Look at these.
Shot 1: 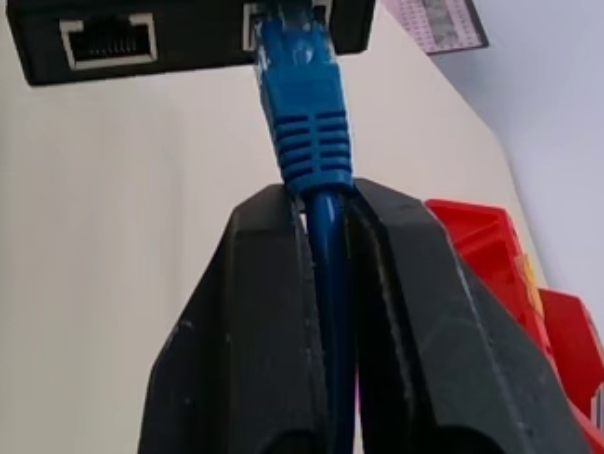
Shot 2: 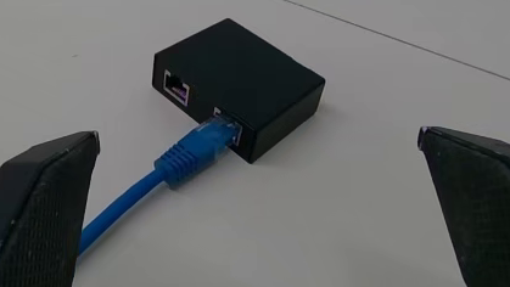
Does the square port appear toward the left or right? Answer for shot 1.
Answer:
left
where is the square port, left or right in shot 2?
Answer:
left
